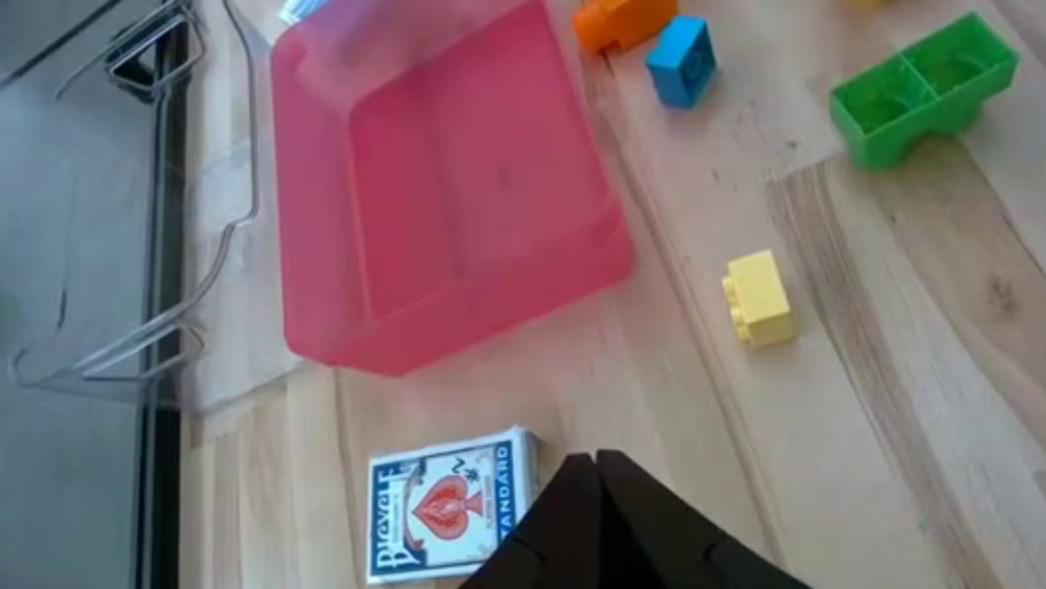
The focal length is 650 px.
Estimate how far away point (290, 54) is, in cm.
43.5
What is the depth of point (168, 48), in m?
0.597
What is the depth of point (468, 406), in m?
0.357
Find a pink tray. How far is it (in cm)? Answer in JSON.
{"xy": [454, 228], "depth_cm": 40.2}
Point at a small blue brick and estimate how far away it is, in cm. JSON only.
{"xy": [679, 60], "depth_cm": 33.1}
